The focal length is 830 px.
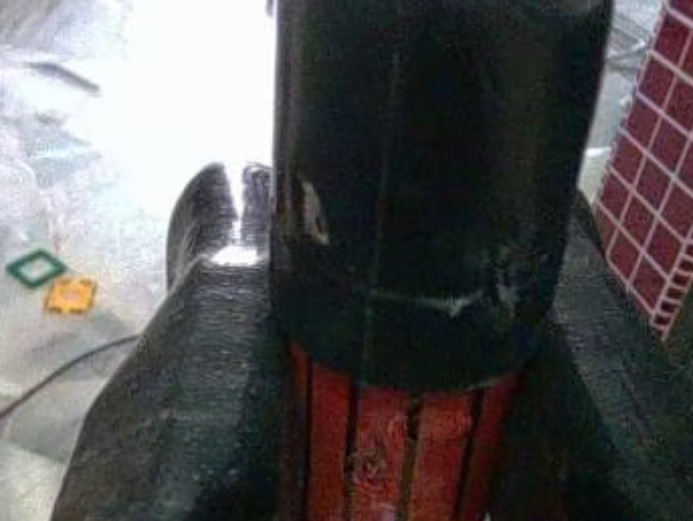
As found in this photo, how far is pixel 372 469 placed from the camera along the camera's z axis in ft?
0.244

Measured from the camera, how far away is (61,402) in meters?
1.128

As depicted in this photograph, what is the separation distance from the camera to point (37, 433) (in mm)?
1086

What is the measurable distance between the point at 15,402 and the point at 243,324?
115.2cm

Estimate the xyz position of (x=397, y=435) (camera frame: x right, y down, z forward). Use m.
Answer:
(0.004, 0.015, 0.071)

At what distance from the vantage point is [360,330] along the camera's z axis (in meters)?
0.064

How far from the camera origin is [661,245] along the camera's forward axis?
901 mm

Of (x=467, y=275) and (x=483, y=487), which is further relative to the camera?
(x=483, y=487)

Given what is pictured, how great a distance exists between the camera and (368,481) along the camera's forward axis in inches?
2.97

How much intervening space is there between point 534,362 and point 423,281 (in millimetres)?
18

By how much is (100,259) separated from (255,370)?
1362mm

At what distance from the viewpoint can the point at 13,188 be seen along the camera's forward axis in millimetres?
1486

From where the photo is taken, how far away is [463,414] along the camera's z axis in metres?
0.070

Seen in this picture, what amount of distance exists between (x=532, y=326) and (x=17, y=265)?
1.377 metres

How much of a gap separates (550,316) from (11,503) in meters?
1.064

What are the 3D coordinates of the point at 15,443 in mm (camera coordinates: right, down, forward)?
(-429, 235, 1071)

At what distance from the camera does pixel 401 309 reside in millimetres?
62

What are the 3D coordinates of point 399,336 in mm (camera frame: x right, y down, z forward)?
(4, 6, 63)
